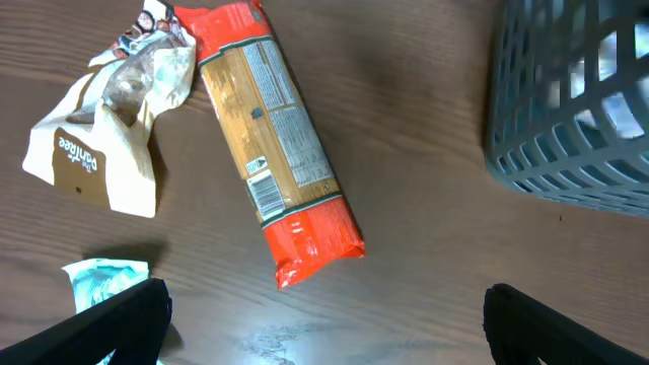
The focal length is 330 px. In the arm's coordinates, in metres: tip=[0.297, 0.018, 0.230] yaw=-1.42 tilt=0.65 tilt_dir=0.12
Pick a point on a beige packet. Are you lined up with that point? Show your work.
Beige packet: pixel (101, 132)
Where the gripper would land, going straight down: (318, 263)
Gap right in the picture ≈ -0.198 m
Gap up in the picture ≈ 0.114 m
Picture right, in the arm's axes = (cos(yaw), sin(yaw)) = (cos(-1.42), sin(-1.42)) = (0.150, -0.989)
Picture up, in the arm's axes = (-sin(yaw), cos(yaw)) = (0.989, 0.150)
Move = gap right × picture right + gap up × picture up = -0.198 × (0.150, -0.989) + 0.114 × (0.989, 0.150) = (0.083, 0.213) m
Goal = tip + move = (0.297, 0.018) + (0.083, 0.213) = (0.380, 0.231) m
Length of the move = √(0.083² + 0.213²) = 0.229 m
Lined up (within 0.02 m)? 0.229 ≥ 0.02, so no
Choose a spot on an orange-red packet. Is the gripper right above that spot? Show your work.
Orange-red packet: pixel (274, 152)
Where the gripper would land, going straight down: (318, 263)
Gap right in the picture ≈ -0.044 m
Gap up in the picture ≈ 0.104 m
Picture right, in the arm's axes = (cos(yaw), sin(yaw)) = (cos(-1.42), sin(-1.42)) = (0.150, -0.989)
Picture up, in the arm's axes = (-sin(yaw), cos(yaw)) = (0.989, 0.150)
Move = gap right × picture right + gap up × picture up = -0.044 × (0.150, -0.989) + 0.104 × (0.989, 0.150) = (0.096, 0.059) m
Goal = tip + move = (0.297, 0.018) + (0.096, 0.059) = (0.393, 0.077) m
Length of the move = √(0.096² + 0.059²) = 0.113 m
Lined up (within 0.02 m)? 0.113 ≥ 0.02, so no
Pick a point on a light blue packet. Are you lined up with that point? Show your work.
Light blue packet: pixel (101, 282)
Where the gripper would land, going straight down: (318, 263)
Gap right in the picture ≈ -0.187 m
Gap up in the picture ≈ -0.018 m
Picture right, in the arm's axes = (cos(yaw), sin(yaw)) = (cos(-1.42), sin(-1.42)) = (0.150, -0.989)
Picture up, in the arm's axes = (-sin(yaw), cos(yaw)) = (0.989, 0.150)
Move = gap right × picture right + gap up × picture up = -0.187 × (0.150, -0.989) + (-0.018) × (0.989, 0.150) = (-0.046, 0.182) m
Goal = tip + move = (0.297, 0.018) + (-0.046, 0.182) = (0.251, 0.200) m
Length of the move = √((-0.046)² + 0.182²) = 0.188 m
Lined up (within 0.02 m)? 0.188 ≥ 0.02, so no
